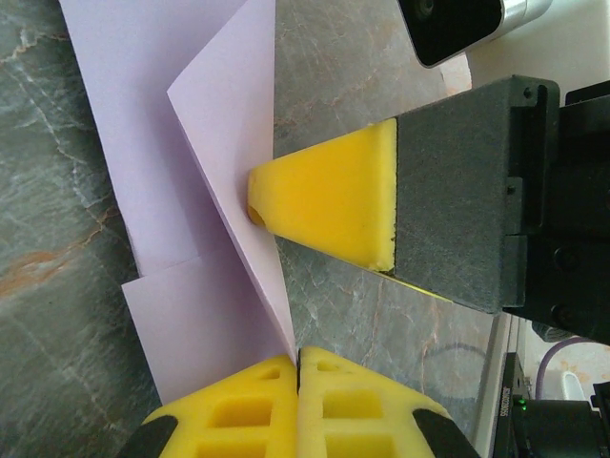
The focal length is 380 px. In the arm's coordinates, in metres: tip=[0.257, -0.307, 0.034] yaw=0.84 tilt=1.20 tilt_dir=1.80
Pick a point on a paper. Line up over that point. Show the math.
Paper: at (204, 328)
Going straight down, the gripper lands at: (236, 372)
Error right in the image ≈ -0.018 m
Error up in the image ≈ 0.009 m
Image right, in the arm's axes = (cos(yaw), sin(yaw)) = (cos(0.84), sin(0.84)) = (0.667, 0.745)
Image up, in the arm's axes = (-sin(yaw), cos(yaw)) = (-0.745, 0.667)
Move = error right × image right + error up × image up = -0.018 × (0.667, 0.745) + 0.009 × (-0.745, 0.667) = (-0.019, -0.007) m
New position = tip + move = (0.257, -0.307) + (-0.019, -0.007) = (0.238, -0.314) m
Length of the move = √((-0.019)² + (-0.007)²) = 0.02025 m
Lined up already (within 0.02 m)? 0.02025 ≥ 0.02, so no
